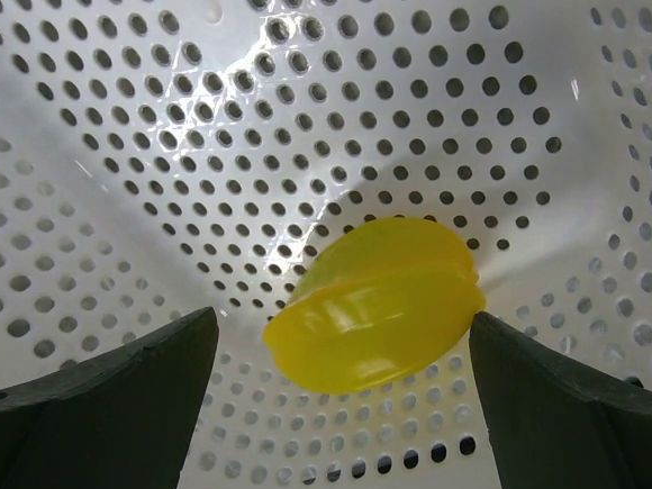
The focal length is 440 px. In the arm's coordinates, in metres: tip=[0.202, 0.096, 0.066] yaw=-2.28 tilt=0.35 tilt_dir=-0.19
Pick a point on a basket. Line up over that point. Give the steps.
Basket: at (183, 148)
Where the gripper would land: (340, 322)
Offset right in the image ~ -0.076 m
Offset up in the image ~ 0.039 m
Image right, in the arm's axes = (cos(yaw), sin(yaw)) = (cos(-2.28), sin(-2.28)) = (-0.651, -0.759)
Image up, in the arm's axes = (-sin(yaw), cos(yaw)) = (0.759, -0.651)
Move = offset right * image right + offset up * image up = -0.076 * (-0.651, -0.759) + 0.039 * (0.759, -0.651) = (0.079, 0.032) m
Goal = tip + move = (0.202, 0.096) + (0.079, 0.032) = (0.281, 0.128) m
Distance to move = sqrt(0.079**2 + 0.032**2) = 0.085 m
Already lined up (within 0.02 m)? 0.085 >= 0.02, so no
